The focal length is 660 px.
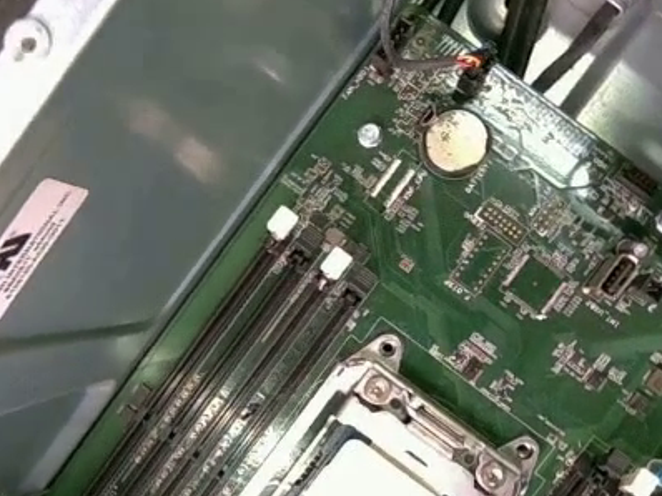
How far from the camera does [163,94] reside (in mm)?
121

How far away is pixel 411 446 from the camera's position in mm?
204

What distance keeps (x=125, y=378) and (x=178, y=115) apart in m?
0.120

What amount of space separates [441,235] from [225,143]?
3.20 inches

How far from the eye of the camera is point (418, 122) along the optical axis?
0.213m

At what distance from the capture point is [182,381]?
0.216 meters

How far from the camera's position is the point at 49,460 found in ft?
0.710

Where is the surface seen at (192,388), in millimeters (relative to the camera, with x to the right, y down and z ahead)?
(-46, 46, 216)

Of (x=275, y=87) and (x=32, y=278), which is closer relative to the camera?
(x=32, y=278)

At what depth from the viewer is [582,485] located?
0.661 ft

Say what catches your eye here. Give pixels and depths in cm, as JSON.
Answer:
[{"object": "green board", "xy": [556, 227], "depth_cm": 21.3}]

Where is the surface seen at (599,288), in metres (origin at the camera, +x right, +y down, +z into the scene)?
(0.083, 0.013, 0.199)

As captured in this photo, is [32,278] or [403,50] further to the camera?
[403,50]

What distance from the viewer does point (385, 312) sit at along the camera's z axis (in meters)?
0.215

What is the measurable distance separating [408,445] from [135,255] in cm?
10.3

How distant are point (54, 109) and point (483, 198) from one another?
15.0cm

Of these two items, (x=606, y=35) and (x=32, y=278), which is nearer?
(x=32, y=278)

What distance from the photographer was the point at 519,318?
21.2cm
